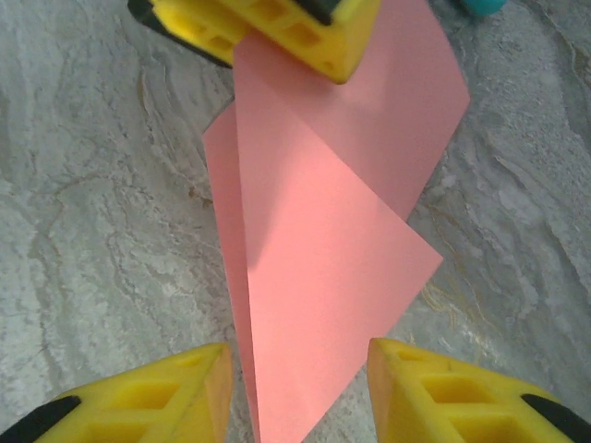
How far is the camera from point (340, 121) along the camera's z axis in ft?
0.435

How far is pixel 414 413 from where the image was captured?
60 mm

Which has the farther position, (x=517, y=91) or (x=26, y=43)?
(x=517, y=91)

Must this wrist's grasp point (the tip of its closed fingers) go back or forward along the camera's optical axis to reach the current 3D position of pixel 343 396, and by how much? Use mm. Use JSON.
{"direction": "forward", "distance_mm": 39}

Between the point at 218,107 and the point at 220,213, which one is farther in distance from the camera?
the point at 218,107

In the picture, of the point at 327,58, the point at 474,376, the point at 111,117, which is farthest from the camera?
the point at 111,117

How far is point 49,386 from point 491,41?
0.907ft

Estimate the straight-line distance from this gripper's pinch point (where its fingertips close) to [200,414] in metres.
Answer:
0.032

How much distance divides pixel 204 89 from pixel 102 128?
0.161 feet

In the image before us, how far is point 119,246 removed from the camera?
0.139m

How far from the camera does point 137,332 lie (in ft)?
0.425

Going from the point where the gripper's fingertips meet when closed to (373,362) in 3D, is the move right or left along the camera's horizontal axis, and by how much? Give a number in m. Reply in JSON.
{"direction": "right", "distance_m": 0.018}

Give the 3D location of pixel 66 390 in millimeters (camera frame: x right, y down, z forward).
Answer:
(-77, 57, 120)

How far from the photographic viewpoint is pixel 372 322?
0.128m

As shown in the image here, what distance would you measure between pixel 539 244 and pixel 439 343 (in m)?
0.074

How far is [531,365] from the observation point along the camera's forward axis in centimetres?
14.7

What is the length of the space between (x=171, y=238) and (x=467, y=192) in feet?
0.451

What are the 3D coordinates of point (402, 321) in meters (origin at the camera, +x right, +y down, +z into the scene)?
(0.043, 0.041, 0.146)

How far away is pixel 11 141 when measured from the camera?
0.484 feet

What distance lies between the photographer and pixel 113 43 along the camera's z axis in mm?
173

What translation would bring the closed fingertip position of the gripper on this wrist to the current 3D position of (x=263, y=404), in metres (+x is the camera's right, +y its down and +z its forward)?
(-0.012, 0.024, 0.024)

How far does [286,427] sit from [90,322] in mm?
78

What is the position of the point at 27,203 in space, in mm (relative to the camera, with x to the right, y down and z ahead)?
(-106, -7, 140)

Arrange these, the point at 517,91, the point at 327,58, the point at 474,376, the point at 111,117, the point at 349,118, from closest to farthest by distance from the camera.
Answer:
the point at 474,376
the point at 327,58
the point at 349,118
the point at 111,117
the point at 517,91

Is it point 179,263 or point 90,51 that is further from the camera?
point 90,51

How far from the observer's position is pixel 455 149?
0.596ft
